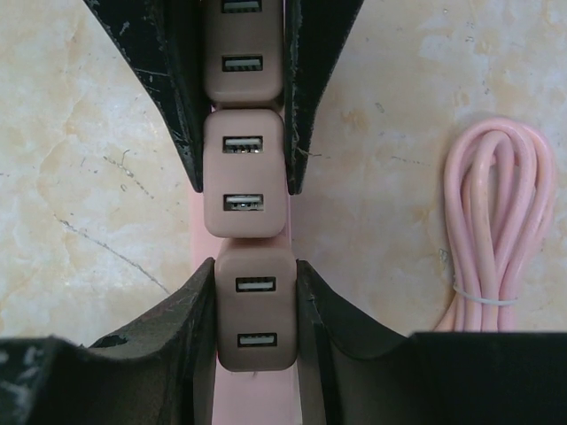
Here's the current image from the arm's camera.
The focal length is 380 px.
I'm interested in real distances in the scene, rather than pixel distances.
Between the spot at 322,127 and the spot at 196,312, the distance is 0.13 m.
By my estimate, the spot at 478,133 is 0.20 m from the camera.
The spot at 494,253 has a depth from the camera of 0.21 m.
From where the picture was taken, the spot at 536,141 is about 0.21 m away.
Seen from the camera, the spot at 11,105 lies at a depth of 0.18 m.
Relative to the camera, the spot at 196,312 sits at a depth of 0.09 m.
